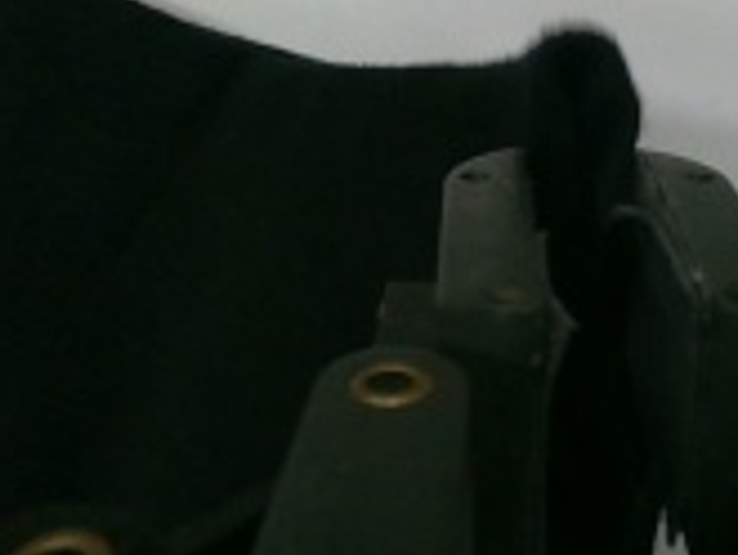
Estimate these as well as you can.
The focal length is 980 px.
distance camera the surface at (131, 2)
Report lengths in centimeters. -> 18.0 cm
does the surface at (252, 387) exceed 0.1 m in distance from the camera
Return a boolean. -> true
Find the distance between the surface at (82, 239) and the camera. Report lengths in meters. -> 0.172 m
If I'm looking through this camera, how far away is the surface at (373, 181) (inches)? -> 6.5 in
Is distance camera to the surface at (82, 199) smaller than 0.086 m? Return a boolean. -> false
